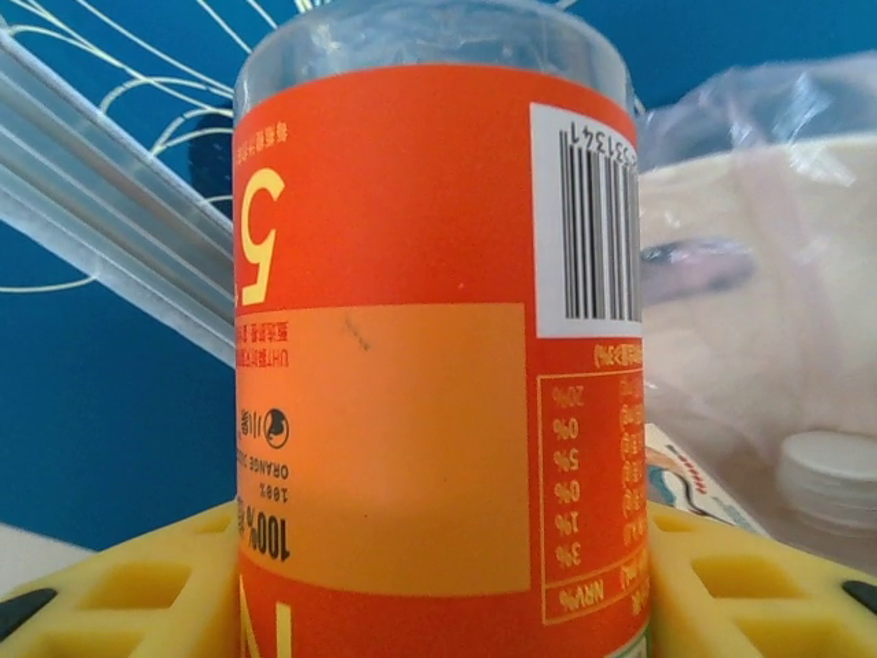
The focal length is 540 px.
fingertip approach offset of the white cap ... 3 inches.
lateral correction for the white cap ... Right: 5 inches.
